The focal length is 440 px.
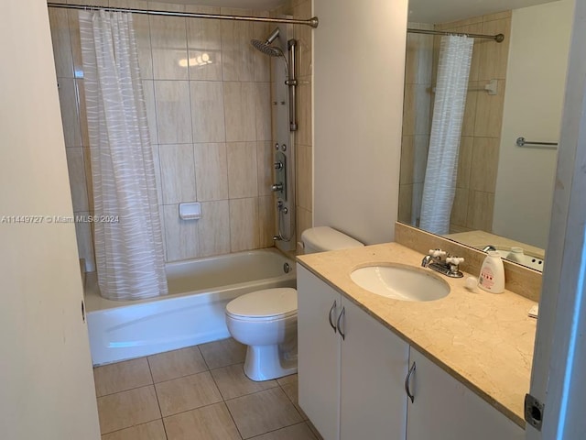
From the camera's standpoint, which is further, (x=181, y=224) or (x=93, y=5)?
(x=181, y=224)

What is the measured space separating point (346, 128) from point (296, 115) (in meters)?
0.69

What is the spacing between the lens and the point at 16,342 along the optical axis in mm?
722

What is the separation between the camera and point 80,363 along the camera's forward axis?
121 cm

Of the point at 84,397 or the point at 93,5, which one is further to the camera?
the point at 93,5

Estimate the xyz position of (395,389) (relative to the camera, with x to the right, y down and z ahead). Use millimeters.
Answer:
(314, 519, 1338)

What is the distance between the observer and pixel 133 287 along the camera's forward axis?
2809 millimetres

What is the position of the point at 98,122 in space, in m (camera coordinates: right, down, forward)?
(-1.16, -0.58, 2.60)

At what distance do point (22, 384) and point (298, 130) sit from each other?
257 centimetres

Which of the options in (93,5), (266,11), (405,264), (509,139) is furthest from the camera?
(266,11)

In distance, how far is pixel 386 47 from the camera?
6.79 feet

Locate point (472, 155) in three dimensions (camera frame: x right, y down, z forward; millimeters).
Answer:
(711, -256, 1729)

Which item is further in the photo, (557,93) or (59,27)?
(59,27)

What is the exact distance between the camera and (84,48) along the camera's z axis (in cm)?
250

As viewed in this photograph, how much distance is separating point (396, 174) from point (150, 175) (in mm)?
1521

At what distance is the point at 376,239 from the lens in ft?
7.64

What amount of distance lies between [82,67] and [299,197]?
163cm

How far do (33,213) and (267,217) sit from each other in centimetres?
289

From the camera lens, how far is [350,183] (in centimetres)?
249

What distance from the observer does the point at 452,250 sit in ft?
5.96

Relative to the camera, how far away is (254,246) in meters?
3.76

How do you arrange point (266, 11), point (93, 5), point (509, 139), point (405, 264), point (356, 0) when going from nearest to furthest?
point (509, 139) → point (405, 264) → point (356, 0) → point (93, 5) → point (266, 11)

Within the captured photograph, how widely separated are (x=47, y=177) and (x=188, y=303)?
194cm
